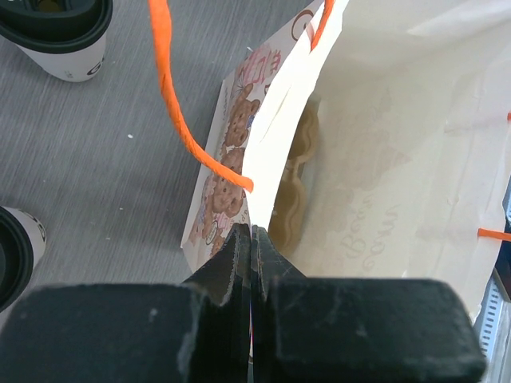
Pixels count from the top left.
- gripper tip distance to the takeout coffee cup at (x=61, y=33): 20.2 cm.
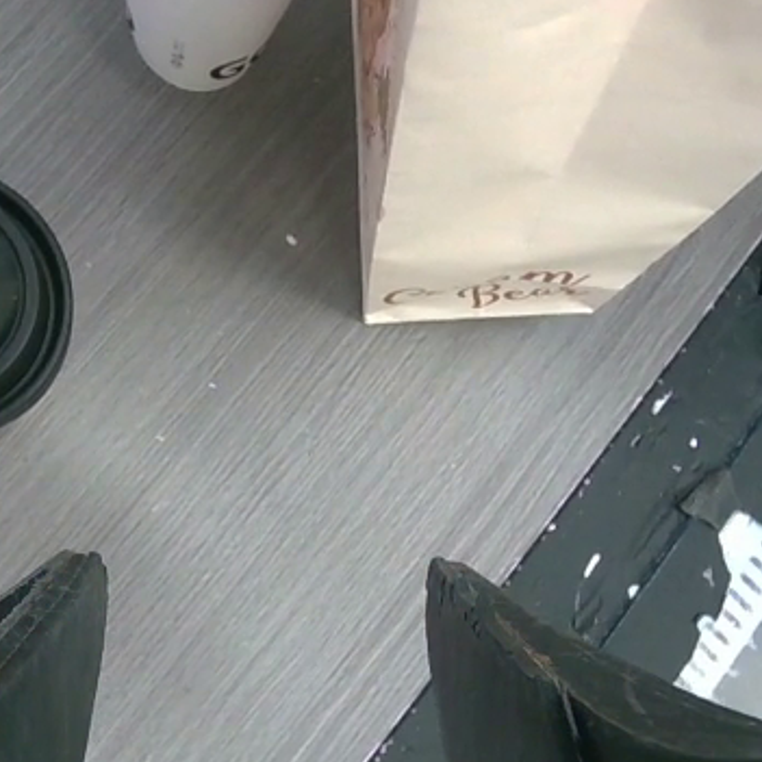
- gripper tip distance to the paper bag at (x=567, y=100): 15.9 cm.
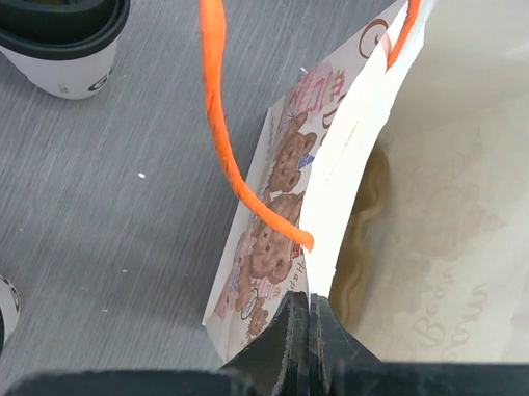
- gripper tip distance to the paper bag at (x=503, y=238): 14.5 cm.
